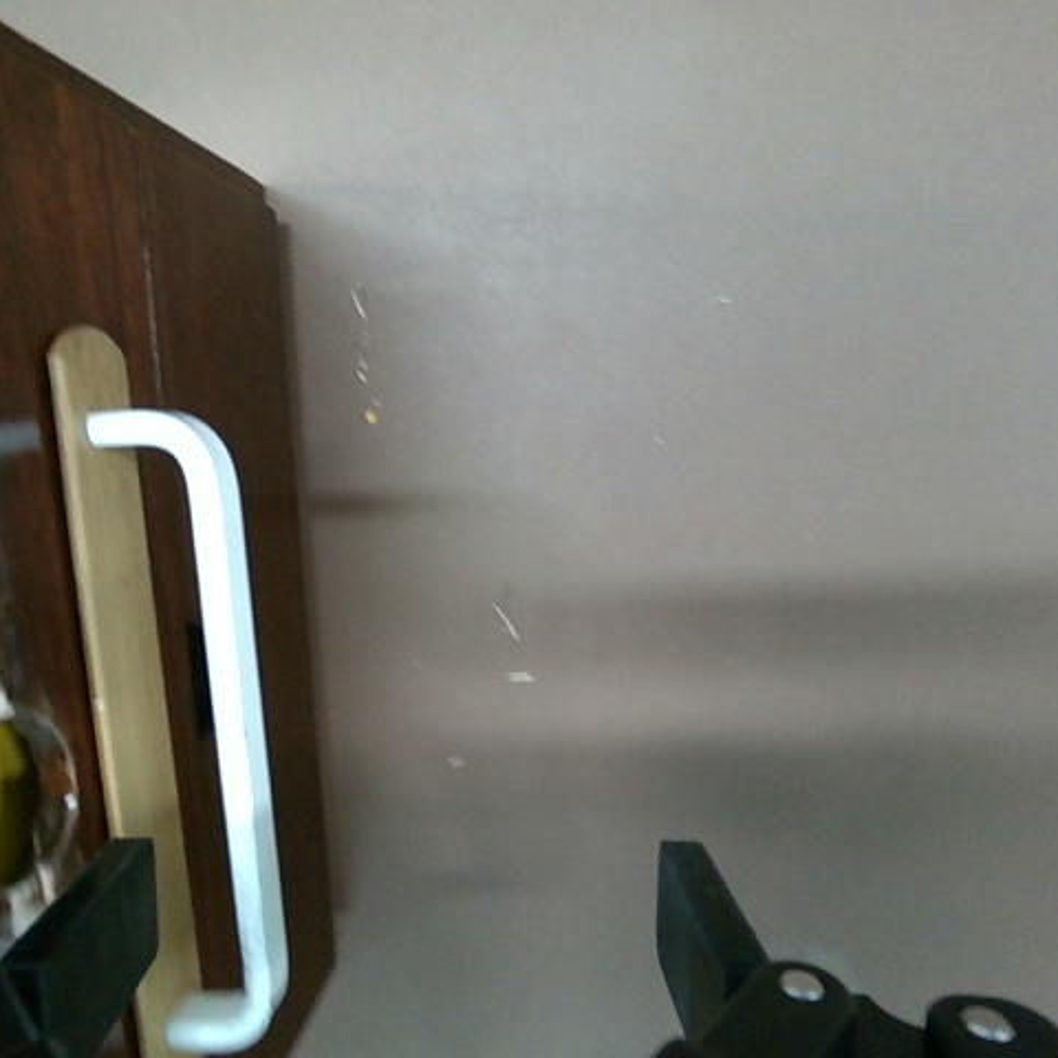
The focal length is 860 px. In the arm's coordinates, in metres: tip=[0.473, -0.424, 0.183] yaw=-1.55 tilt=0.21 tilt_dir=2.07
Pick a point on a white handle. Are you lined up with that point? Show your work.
White handle: pixel (214, 1023)
Going straight down, the gripper lands at: (524, 604)
Gap right in the image: about -0.060 m
Gap up in the image: about -0.069 m
Image right, in the arm's axes = (cos(yaw), sin(yaw)) = (cos(-1.55), sin(-1.55)) = (0.021, -1.000)
Image up, in the arm's axes = (-sin(yaw), cos(yaw)) = (1.000, 0.021)
Move = gap right * image right + gap up * image up = -0.060 * (0.021, -1.000) + (-0.069) * (1.000, 0.021) = (-0.070, 0.059) m
Target = tip + move = (0.473, -0.424) + (-0.070, 0.059) = (0.403, -0.365) m
Distance to move = sqrt((-0.070)^2 + 0.059^2) = 0.092 m
Lined up (within 0.02 m)? 0.092 >= 0.02, so no
